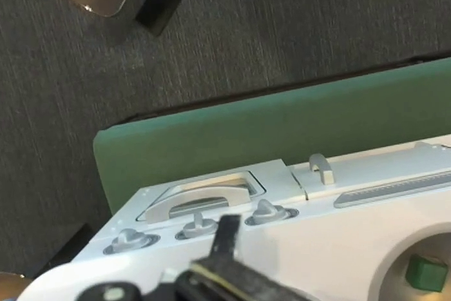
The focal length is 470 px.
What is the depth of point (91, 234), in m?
1.260
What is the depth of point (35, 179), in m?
1.226
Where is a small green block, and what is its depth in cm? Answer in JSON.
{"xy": [426, 274], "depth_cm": 48.0}
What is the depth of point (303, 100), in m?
0.791
